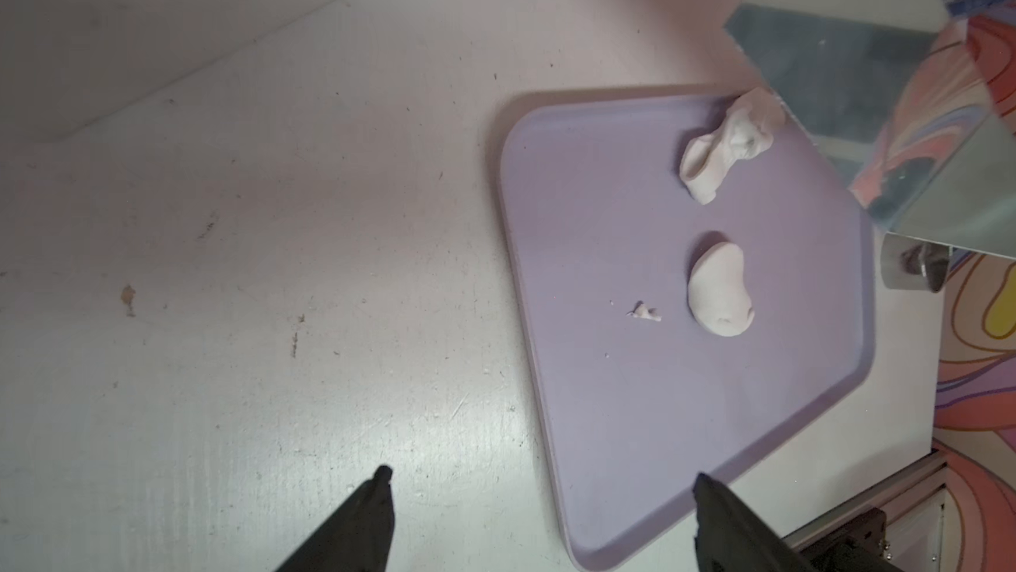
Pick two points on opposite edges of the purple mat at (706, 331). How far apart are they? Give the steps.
Physical size: about 27.6 cm
Edges: (663, 96), (734, 479)
Size in the image = sqrt((734 - 663)^2 + (479 - 96)^2) = 390 px
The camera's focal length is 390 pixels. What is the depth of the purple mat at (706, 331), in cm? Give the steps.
Depth = focal length * physical size / size in the image = 390 * 27.6 / 390 = 27.6 cm
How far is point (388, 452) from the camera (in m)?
0.19
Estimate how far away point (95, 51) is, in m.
0.11
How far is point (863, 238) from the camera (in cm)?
38.6
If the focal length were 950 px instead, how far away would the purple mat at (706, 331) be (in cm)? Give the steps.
Depth = focal length * physical size / size in the image = 950 * 27.6 / 390 = 67.2 cm
